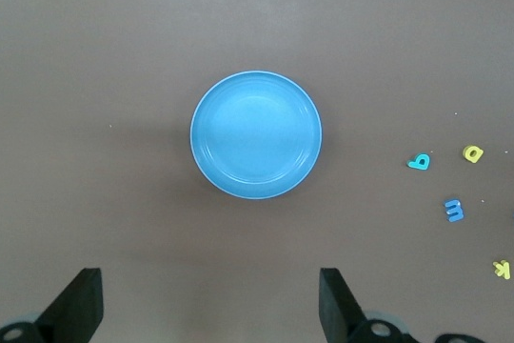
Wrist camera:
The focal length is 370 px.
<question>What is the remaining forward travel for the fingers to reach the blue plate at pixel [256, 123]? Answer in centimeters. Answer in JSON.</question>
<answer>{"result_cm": 40.7}</answer>
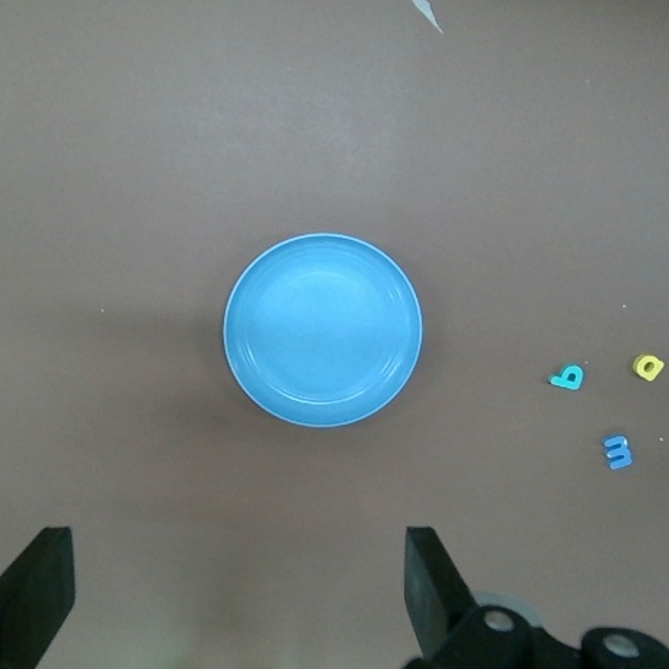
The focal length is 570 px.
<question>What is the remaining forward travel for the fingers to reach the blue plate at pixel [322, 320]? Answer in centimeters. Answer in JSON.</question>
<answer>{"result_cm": 41.4}</answer>
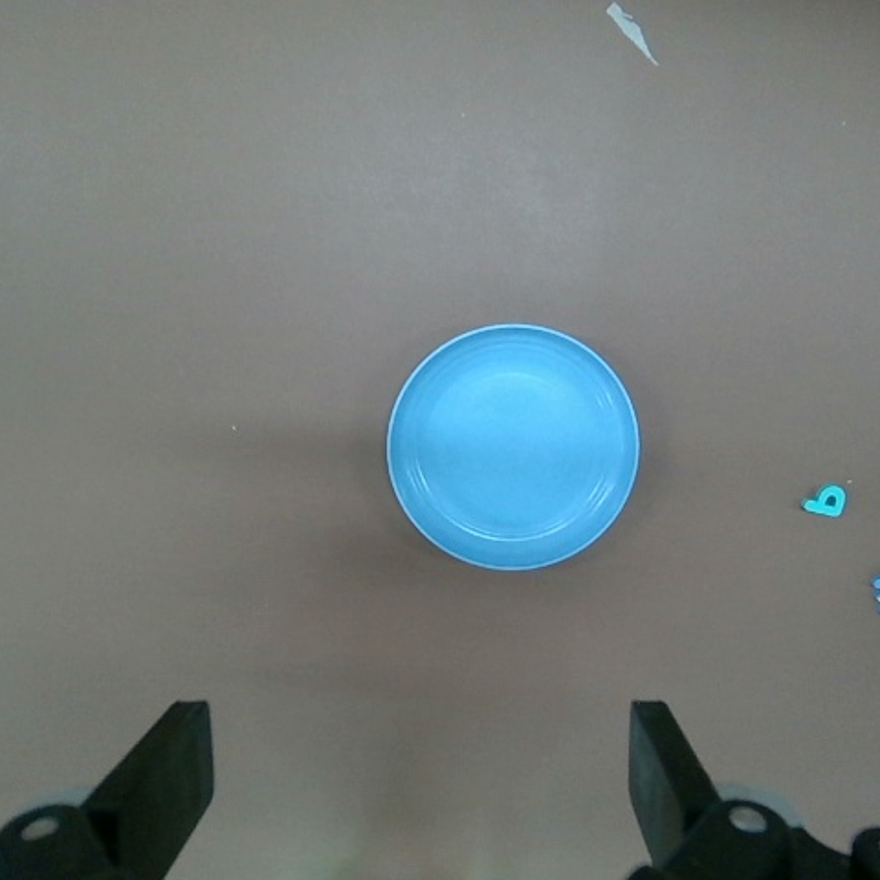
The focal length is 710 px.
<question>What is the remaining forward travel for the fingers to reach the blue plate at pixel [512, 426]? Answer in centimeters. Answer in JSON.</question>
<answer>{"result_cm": 41.0}</answer>
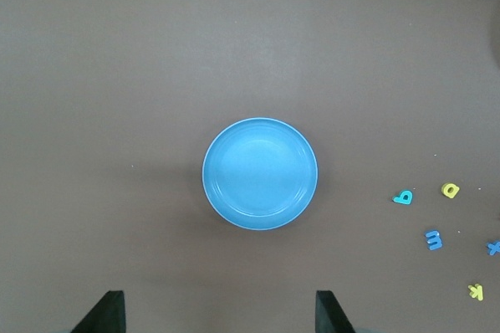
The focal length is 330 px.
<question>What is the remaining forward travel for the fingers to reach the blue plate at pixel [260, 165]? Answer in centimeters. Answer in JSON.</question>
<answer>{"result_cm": 40.8}</answer>
